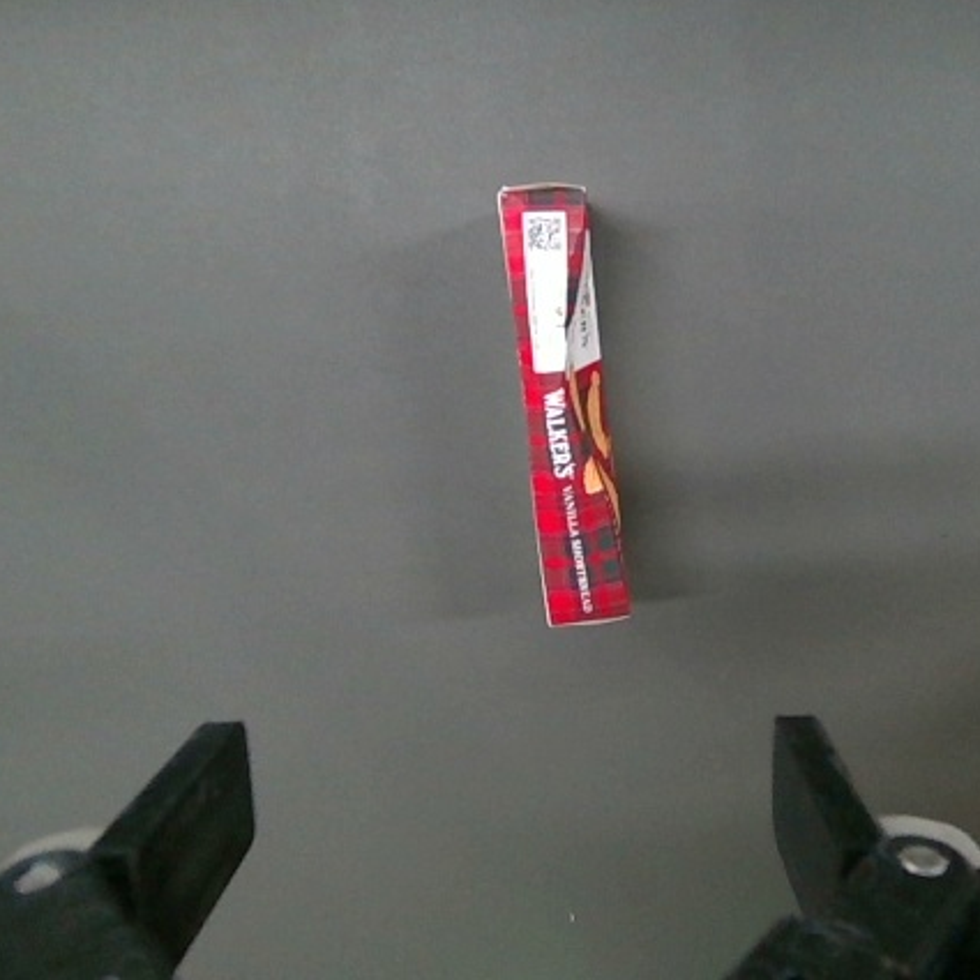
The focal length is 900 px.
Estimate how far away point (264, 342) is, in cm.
52.2
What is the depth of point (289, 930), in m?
0.596
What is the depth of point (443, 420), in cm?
52.9
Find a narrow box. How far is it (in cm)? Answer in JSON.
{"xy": [570, 434], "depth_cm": 43.1}
